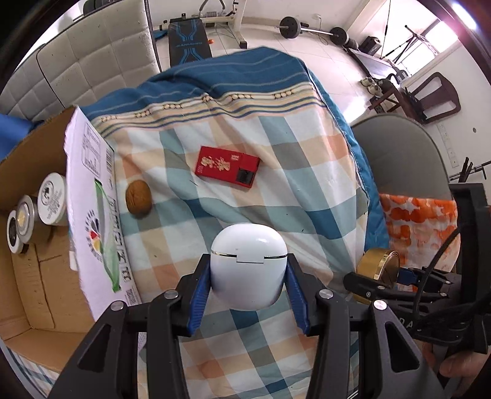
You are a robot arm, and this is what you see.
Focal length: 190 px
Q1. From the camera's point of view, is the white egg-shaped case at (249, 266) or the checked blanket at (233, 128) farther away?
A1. checked blanket

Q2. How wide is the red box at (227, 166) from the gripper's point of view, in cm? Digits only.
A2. 3.7

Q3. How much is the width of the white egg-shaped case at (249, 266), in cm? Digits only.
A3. 4.2

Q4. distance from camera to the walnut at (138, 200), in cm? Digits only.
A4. 19.0

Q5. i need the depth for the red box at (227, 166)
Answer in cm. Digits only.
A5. 21.0

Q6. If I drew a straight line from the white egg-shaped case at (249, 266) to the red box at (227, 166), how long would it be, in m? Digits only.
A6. 0.142

